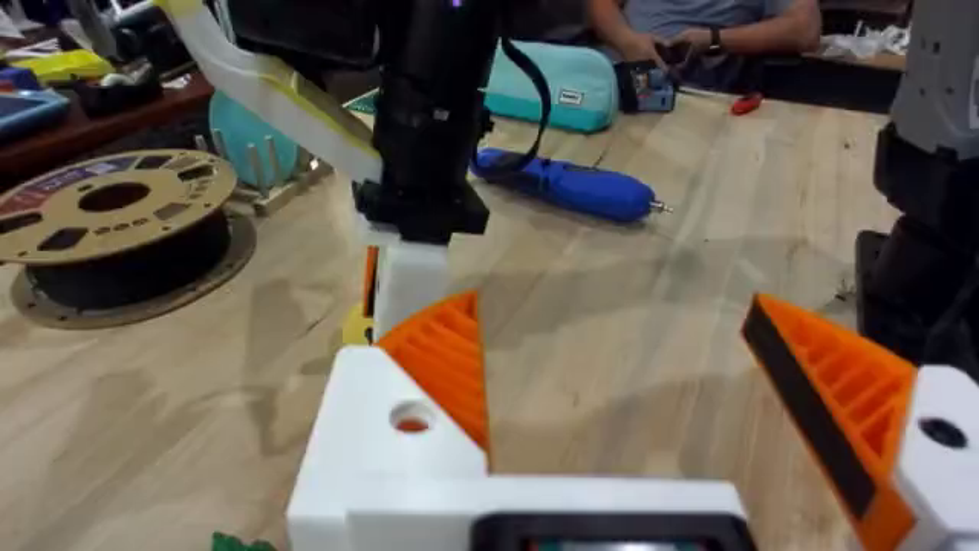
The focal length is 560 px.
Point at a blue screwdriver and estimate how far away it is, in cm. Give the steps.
Pixel: (597, 192)
Endpoints: (566, 208), (577, 165)
Span in pixels = √((577 - 566)² + (208 - 165)²) = 44 px
Physical span ≈ 4.5 cm
Depth = focal length × physical span / span in pixels = 560 × 4.5 / 44 = 57.3 cm
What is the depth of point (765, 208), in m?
0.585
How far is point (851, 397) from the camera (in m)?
0.171
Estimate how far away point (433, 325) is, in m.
0.168
